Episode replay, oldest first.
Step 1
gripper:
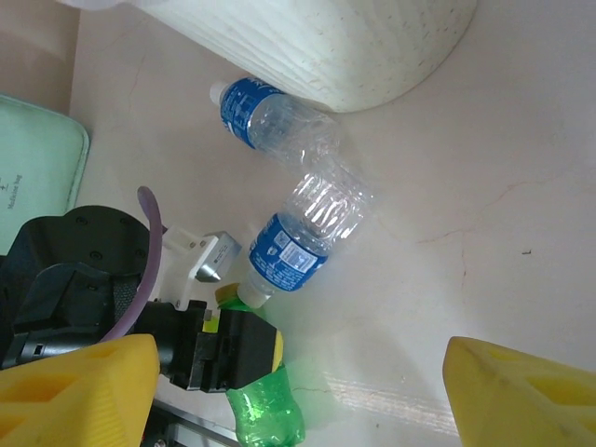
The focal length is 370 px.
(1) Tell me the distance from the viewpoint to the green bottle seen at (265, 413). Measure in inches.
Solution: Measured from the camera, the green bottle seen at (265, 413) is 12.8 inches away.
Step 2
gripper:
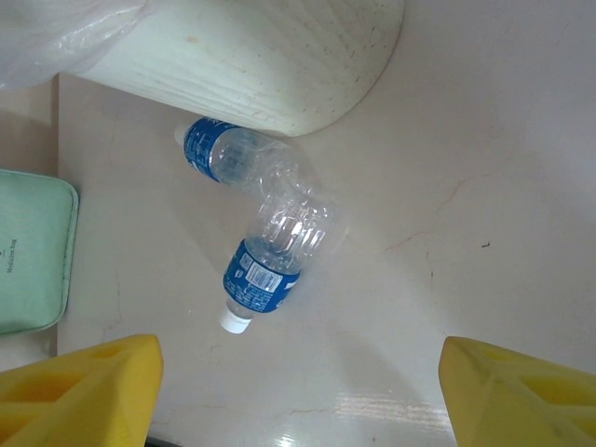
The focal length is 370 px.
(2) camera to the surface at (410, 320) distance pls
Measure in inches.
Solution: The range from the camera to the surface at (410, 320) is 12.1 inches.
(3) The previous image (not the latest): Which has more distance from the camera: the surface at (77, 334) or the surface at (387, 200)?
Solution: Of the surface at (387, 200) and the surface at (77, 334), the more remote from the camera is the surface at (387, 200).
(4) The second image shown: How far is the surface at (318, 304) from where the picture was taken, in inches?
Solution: Measured from the camera, the surface at (318, 304) is 14.0 inches away.
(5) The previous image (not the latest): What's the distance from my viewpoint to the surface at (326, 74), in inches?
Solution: The z-distance from the camera to the surface at (326, 74) is 10.8 inches.
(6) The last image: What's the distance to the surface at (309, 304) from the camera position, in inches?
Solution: The estimated depth of the surface at (309, 304) from the camera is 14.2 inches.
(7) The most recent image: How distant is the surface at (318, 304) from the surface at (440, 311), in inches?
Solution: Straight-line distance, the surface at (440, 311) to the surface at (318, 304): 4.5 inches.
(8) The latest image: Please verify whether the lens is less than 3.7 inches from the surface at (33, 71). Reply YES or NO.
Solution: NO.
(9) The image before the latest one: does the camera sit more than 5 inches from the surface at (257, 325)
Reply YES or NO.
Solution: YES.
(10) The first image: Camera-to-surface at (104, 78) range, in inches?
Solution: The depth of the surface at (104, 78) is 23.7 inches.
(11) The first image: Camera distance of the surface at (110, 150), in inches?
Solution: Looking through the camera, the surface at (110, 150) is about 22.5 inches away.
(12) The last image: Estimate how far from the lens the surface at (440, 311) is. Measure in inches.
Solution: The range from the camera to the surface at (440, 311) is 11.6 inches.
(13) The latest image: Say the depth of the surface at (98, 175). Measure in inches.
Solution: From the lens, the surface at (98, 175) is about 23.8 inches away.
